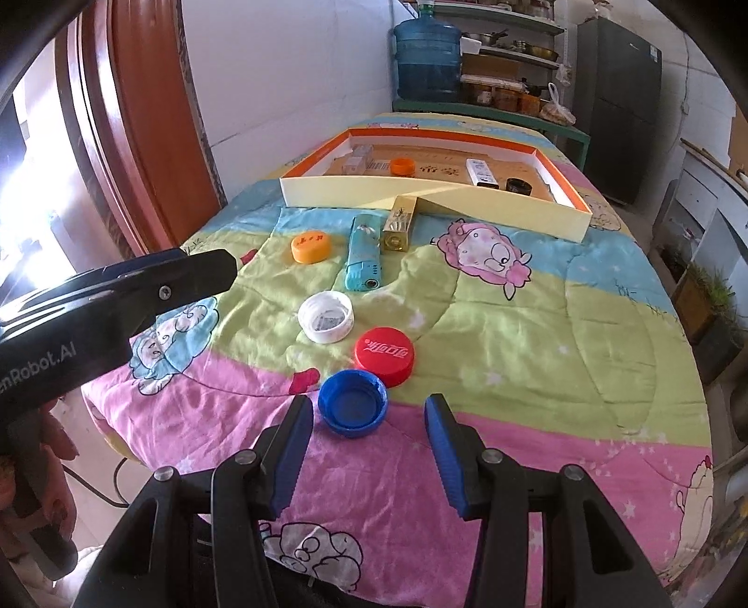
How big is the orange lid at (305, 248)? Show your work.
True size ~ 3.0 cm
Edge pixels: (291, 251), (331, 243)
Size in pixels = sqrt((331 - 291)**2 + (251 - 243)**2) = 41 px
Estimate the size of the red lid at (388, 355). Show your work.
True size ~ 3.0 cm
Edge pixels: (361, 336), (411, 371)
Size in pixels = sqrt((411 - 361)**2 + (371 - 336)**2) = 61 px
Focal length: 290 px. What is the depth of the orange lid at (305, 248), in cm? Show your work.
Depth = focal length * true size / size in pixels = 290 * 3.0 / 41 = 21.2 cm
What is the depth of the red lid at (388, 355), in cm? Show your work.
Depth = focal length * true size / size in pixels = 290 * 3.0 / 61 = 14.3 cm
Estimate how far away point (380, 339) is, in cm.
14.2
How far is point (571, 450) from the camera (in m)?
0.104
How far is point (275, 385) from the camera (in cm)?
14.2
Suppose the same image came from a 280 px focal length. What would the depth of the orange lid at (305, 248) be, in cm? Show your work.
Depth = focal length * true size / size in pixels = 280 * 3.0 / 41 = 20.5 cm
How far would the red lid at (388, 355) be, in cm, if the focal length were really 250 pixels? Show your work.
Depth = focal length * true size / size in pixels = 250 * 3.0 / 61 = 12.3 cm
